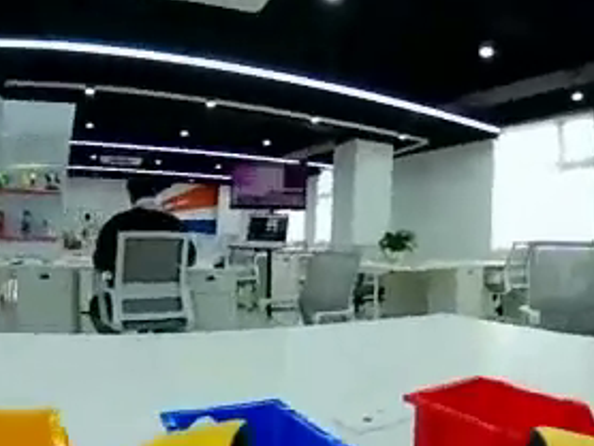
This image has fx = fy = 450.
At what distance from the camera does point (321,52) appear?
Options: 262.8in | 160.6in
160.6in
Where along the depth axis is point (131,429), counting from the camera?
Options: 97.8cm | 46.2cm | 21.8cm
46.2cm
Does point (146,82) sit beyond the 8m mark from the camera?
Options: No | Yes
No
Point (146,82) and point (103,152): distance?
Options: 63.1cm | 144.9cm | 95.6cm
144.9cm
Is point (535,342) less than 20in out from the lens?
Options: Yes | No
No
